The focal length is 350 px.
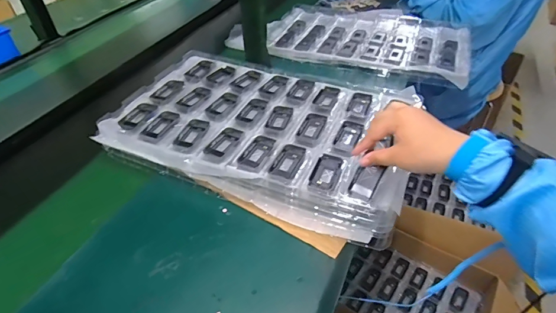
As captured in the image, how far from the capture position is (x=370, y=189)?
472 mm

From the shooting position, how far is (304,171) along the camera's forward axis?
1.669 feet

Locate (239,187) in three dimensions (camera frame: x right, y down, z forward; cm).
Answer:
(-5.8, 4.8, 52.4)

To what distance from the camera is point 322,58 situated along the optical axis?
2.876ft

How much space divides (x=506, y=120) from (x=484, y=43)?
3.281 ft

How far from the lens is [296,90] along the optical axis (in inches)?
26.53

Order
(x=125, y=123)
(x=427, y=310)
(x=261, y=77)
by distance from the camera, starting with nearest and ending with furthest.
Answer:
(x=125, y=123), (x=261, y=77), (x=427, y=310)

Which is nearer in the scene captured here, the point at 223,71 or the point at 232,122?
the point at 232,122

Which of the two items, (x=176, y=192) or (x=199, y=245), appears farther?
(x=176, y=192)

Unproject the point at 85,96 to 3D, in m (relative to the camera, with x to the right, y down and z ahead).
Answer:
(-0.606, -0.186, 1.104)

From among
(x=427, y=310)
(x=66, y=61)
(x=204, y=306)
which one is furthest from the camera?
(x=66, y=61)

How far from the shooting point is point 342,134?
22.75 inches

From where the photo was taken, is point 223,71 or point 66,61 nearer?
point 223,71

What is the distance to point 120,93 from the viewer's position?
1.148m

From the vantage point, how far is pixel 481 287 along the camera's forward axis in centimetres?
97.9

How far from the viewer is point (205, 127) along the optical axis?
598 millimetres

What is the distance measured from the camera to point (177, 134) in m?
0.584

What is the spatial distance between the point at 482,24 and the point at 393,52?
0.351m

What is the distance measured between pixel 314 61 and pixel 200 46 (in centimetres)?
54.6

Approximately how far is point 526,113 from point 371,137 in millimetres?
1813

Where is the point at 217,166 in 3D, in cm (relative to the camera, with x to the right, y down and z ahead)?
(-9.2, 1.6, 52.5)

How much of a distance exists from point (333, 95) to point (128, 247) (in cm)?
43.5

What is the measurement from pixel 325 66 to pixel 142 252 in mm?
619
